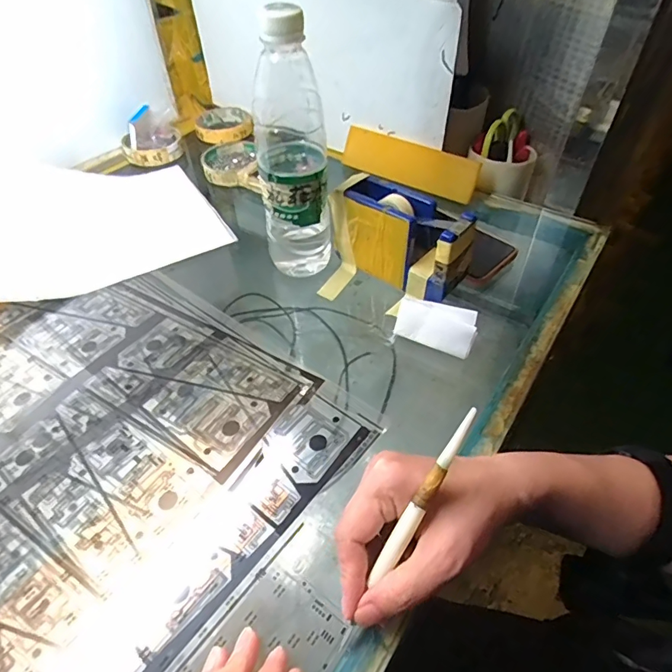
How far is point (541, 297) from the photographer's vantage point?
64.7 centimetres

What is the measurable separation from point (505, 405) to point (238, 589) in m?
0.235

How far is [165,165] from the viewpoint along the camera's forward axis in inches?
26.64

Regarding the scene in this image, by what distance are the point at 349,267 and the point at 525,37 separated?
1.203 feet

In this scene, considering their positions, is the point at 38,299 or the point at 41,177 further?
the point at 41,177

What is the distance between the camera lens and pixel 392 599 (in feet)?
0.790

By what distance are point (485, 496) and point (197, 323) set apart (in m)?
0.298

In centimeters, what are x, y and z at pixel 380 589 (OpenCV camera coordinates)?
(2.4, 13.6, 24.8)

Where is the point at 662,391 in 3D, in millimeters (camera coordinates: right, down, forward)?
(1016, 172, 1443)

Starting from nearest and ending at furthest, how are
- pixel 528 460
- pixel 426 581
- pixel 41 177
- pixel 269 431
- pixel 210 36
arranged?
1. pixel 426 581
2. pixel 528 460
3. pixel 269 431
4. pixel 41 177
5. pixel 210 36

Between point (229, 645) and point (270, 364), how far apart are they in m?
0.206

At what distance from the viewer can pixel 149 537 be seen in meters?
0.303

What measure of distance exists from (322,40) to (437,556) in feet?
1.930

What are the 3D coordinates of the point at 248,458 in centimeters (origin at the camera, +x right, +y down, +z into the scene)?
(-6.4, 8.9, 33.8)

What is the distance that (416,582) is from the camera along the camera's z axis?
24.0cm

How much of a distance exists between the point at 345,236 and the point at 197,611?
340 mm

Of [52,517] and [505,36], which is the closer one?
[52,517]

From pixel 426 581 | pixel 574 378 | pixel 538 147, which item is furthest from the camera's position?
pixel 574 378

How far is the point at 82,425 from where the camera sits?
1.198 ft

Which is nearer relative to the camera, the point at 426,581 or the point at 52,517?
the point at 426,581

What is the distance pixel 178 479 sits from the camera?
12.97 inches

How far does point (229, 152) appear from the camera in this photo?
665mm

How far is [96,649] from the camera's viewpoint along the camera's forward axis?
0.261 m
